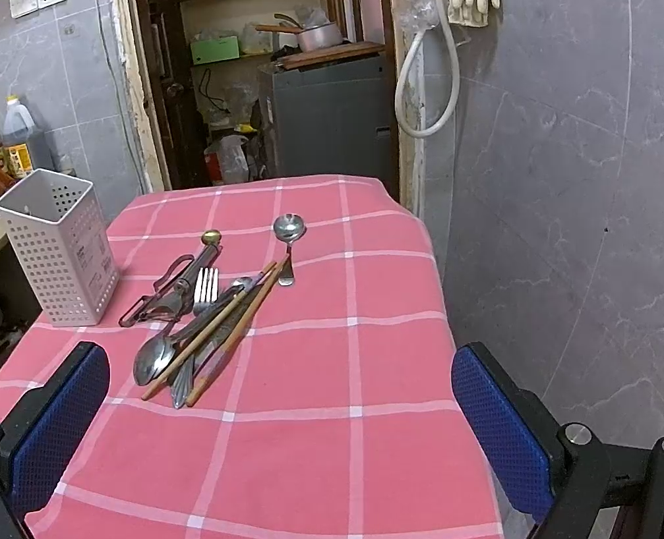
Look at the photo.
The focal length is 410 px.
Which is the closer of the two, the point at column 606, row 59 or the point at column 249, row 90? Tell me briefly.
The point at column 606, row 59 is nearer the lens.
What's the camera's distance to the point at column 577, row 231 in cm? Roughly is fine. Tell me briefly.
Its depth is about 63 centimeters.
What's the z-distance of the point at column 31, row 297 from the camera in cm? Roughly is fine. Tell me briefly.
About 94 centimeters.
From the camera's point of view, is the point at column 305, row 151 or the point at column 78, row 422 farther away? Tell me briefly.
Probably the point at column 305, row 151.
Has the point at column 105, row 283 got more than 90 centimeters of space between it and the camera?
no
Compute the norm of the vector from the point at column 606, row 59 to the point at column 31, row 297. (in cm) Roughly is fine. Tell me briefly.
Roughly 144 centimeters.
